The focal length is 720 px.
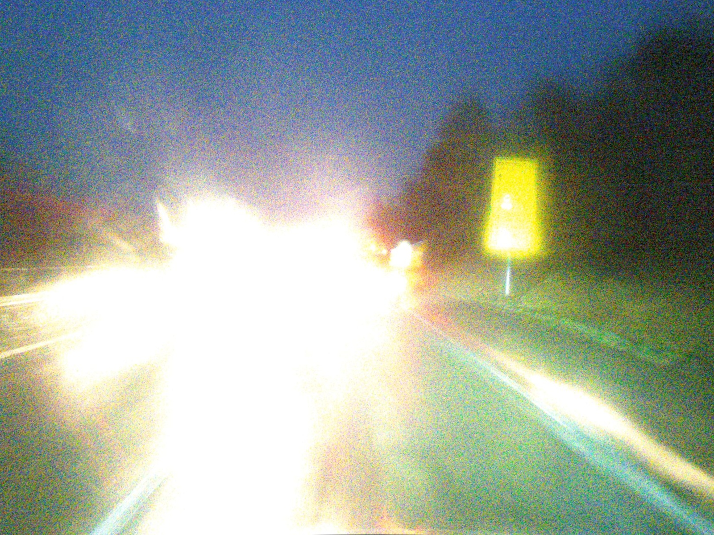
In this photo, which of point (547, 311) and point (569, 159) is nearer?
point (547, 311)

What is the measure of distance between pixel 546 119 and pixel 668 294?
38.5ft

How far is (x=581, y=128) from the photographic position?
91.9 ft

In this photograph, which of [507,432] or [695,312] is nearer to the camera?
[507,432]

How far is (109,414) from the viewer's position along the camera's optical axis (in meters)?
7.30

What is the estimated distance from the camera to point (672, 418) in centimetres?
671

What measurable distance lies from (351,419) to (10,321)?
793cm

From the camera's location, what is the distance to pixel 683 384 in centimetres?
887

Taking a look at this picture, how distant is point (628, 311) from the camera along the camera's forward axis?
19045 millimetres

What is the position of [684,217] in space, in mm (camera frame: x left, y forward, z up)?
(-9371, 20439, 1359)

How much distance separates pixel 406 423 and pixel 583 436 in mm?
1644

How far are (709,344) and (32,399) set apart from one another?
39.8 feet

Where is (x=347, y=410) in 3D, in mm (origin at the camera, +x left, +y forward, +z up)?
(101, 7609, -1439)

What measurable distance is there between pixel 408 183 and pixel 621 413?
57.1 m

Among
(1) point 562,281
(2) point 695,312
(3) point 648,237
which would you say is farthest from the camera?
(1) point 562,281

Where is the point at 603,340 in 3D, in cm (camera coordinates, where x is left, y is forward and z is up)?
(-474, 1381, -135)

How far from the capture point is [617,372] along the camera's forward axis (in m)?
9.62

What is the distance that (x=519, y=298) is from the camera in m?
25.6

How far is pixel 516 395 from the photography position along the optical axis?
338 inches

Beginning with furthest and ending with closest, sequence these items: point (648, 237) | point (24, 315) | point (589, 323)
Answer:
point (648, 237) > point (589, 323) > point (24, 315)

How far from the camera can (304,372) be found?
33.5 feet

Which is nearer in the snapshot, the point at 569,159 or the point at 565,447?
the point at 565,447

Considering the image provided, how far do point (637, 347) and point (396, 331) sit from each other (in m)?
5.48
